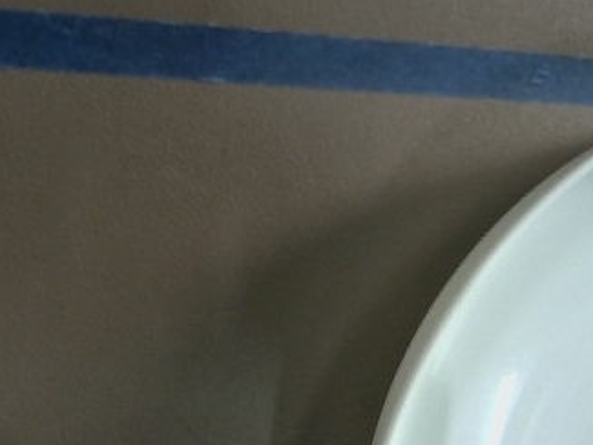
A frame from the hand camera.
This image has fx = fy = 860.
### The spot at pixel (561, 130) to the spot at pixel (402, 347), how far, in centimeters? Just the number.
5.9

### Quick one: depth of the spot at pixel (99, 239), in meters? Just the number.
0.163

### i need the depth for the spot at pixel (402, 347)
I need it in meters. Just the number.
0.188

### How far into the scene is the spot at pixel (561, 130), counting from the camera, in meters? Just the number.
0.188

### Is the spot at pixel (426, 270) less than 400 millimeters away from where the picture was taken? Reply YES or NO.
YES.

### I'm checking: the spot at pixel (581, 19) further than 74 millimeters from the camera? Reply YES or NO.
YES.

